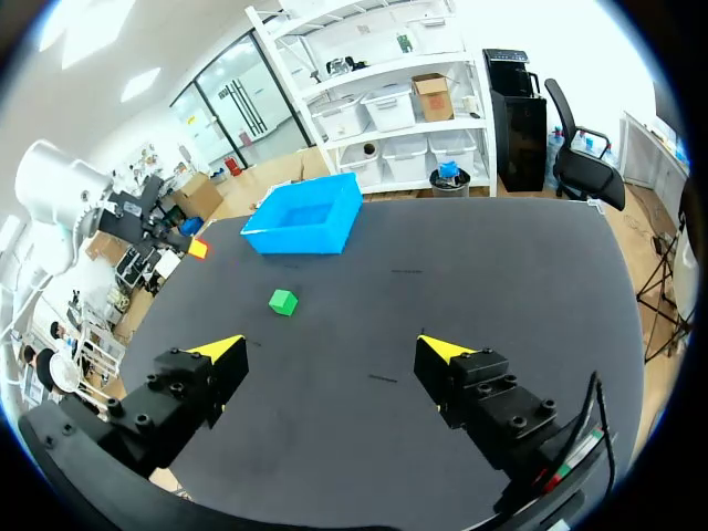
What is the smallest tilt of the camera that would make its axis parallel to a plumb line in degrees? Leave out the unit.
45

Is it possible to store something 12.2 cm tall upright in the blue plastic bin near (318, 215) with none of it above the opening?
Nope.

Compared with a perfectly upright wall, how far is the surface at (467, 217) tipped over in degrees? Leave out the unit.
90

